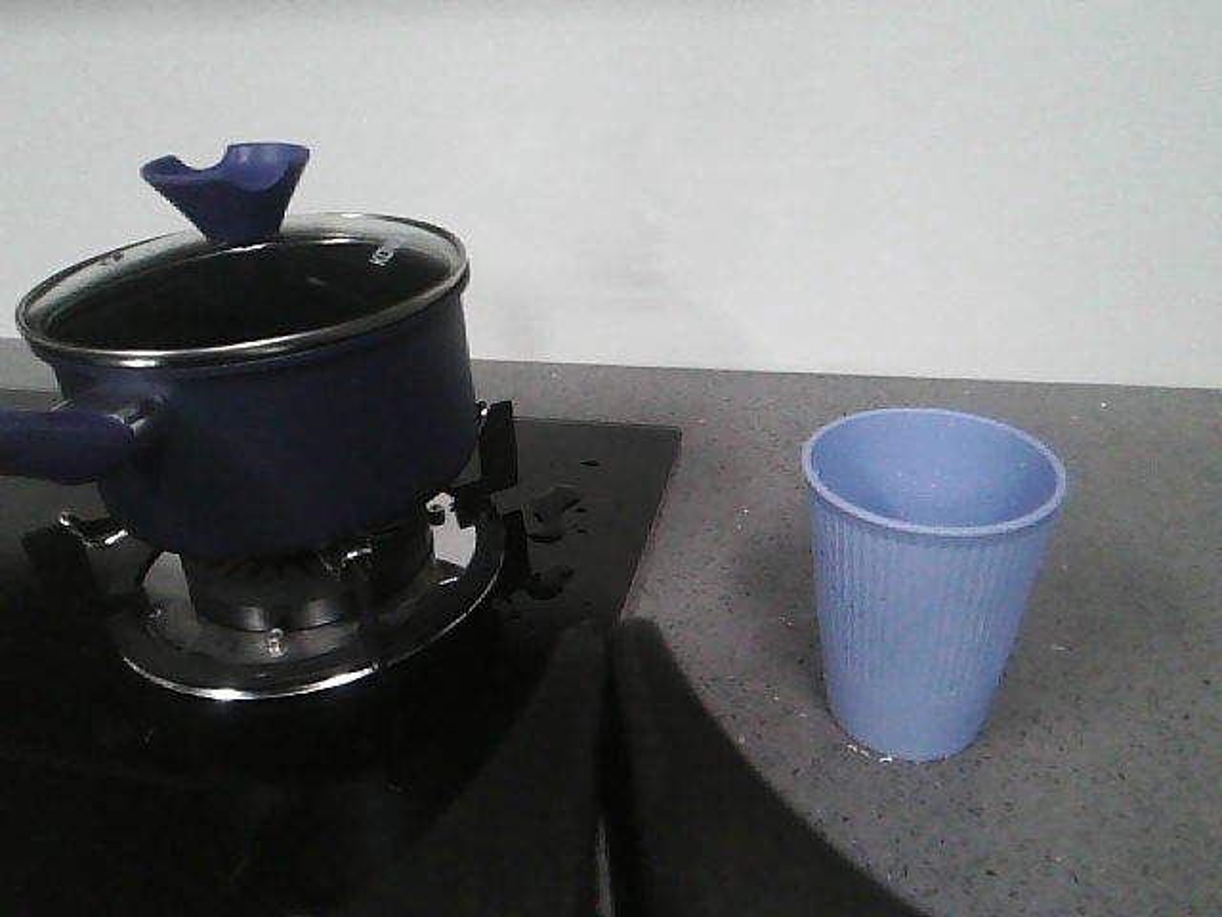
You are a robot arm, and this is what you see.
Q: Would the light blue plastic cup make it through a 20 centimeters-wide passage? (yes/no)
A: yes
Q: What is the depth value of the pot? Give it in cm.
A: The camera depth at the pot is 31.8 centimeters.
Q: Along whichever side is longest, how long is the light blue plastic cup? Give it in cm.
A: At full length, the light blue plastic cup measures close to 11.8 centimeters.
Q: What's the camera's distance to the light blue plastic cup? Give it in cm.
A: The distance from the camera to the light blue plastic cup is 33.8 centimeters.
Q: what is distance between the light blue plastic cup at [936, 501] and the pot at [270, 392]
Give it in cm.
A: A straight line from the light blue plastic cup at [936, 501] to the pot at [270, 392] would be 23.7 centimeters long.
